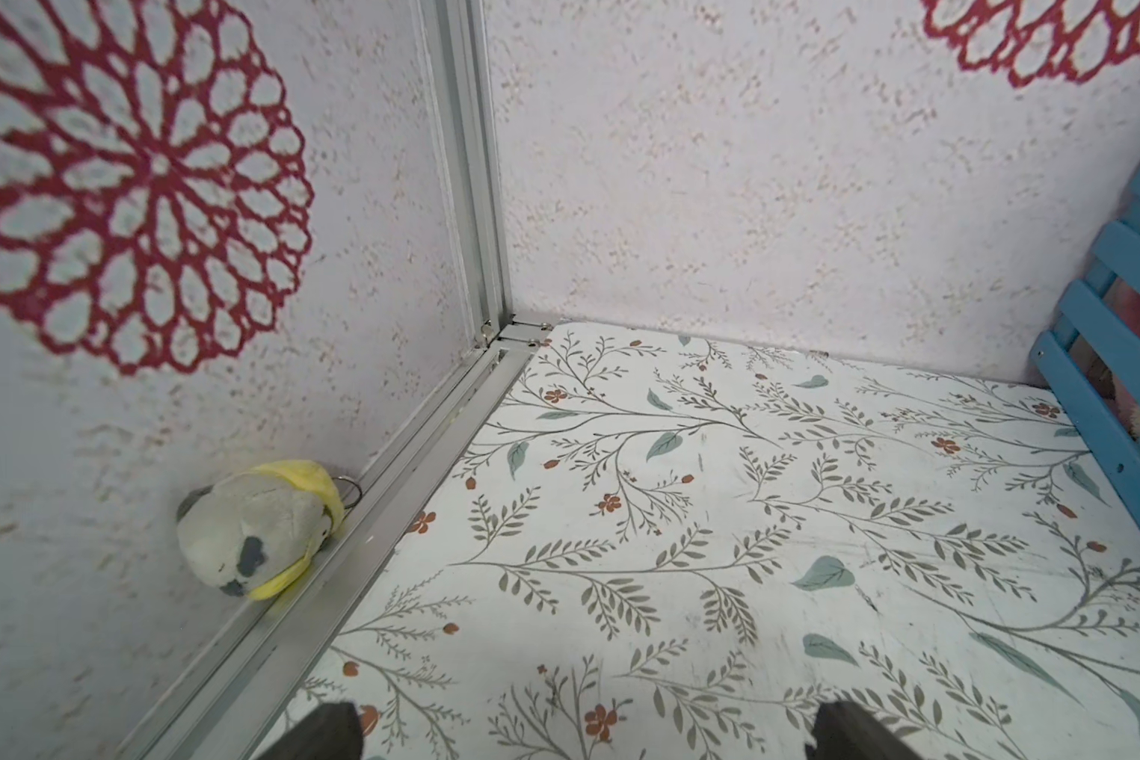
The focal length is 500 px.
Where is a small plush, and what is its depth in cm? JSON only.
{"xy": [259, 527], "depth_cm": 25.7}
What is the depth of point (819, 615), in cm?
23.4
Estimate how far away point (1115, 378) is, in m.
0.317
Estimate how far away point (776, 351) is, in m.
0.399
